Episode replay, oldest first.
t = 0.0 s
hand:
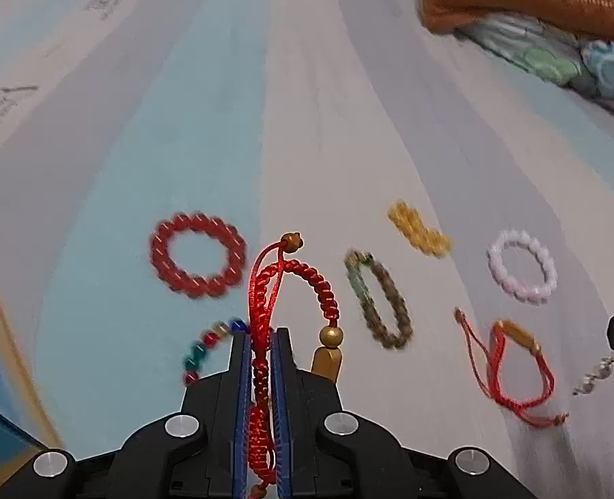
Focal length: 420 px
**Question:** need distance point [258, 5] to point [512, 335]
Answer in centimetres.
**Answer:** About 77.0cm.

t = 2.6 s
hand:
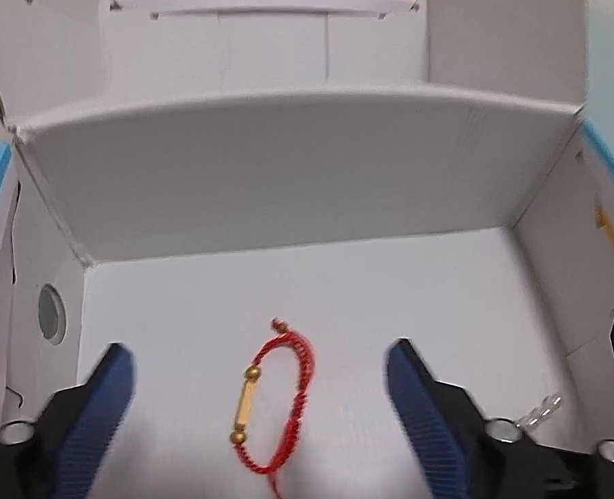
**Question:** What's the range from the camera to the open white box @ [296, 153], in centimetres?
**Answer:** About 21.4cm.

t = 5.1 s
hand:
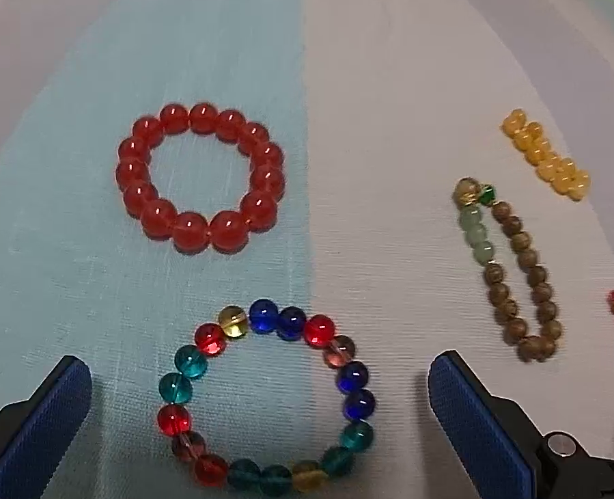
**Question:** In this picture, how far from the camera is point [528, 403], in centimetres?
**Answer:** About 12.6cm.

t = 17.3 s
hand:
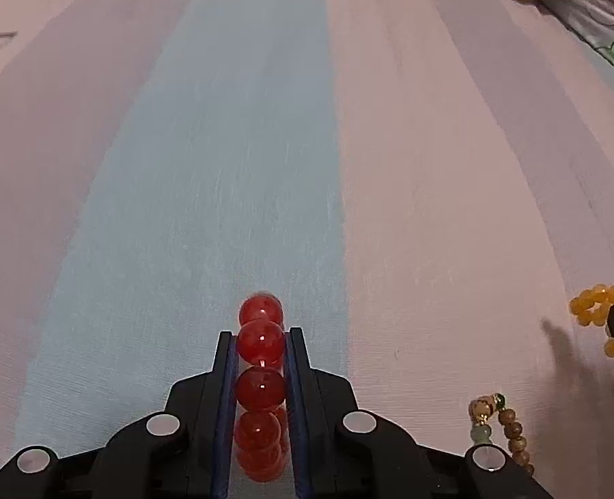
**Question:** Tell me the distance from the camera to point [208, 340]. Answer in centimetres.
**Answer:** About 18.5cm.

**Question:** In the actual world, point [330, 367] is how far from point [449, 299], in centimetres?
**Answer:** About 7.8cm.

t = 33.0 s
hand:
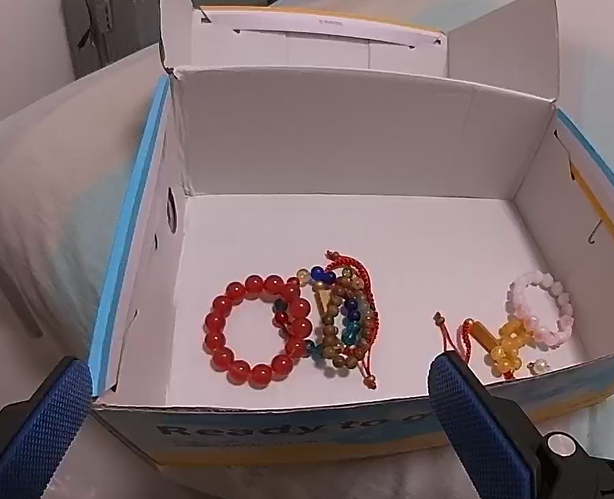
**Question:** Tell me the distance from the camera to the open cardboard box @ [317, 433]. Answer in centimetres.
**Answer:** About 16.4cm.

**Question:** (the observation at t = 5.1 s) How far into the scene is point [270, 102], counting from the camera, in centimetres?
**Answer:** About 19.1cm.

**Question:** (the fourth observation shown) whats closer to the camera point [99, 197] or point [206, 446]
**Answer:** Point [206, 446].

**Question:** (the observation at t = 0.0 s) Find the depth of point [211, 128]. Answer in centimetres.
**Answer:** About 41.2cm.

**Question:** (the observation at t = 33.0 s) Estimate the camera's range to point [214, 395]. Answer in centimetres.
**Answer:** About 24.1cm.

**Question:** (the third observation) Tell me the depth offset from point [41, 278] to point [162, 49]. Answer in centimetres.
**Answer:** About 8.2cm.

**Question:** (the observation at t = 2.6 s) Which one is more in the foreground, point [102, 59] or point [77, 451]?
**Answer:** Point [77, 451].

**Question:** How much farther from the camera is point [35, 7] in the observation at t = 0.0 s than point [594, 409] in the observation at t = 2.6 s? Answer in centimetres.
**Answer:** 48.8cm.

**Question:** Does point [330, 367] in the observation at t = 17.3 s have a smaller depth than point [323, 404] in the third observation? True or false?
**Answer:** False.

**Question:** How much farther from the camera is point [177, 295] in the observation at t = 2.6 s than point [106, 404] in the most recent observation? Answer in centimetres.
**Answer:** 12.3cm.

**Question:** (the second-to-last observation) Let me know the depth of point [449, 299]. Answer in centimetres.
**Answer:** About 21.9cm.

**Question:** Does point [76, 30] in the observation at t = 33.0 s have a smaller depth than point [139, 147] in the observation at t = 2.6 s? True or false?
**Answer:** False.

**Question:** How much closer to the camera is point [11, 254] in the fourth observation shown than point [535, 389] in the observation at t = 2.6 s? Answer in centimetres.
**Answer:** 5.1cm.

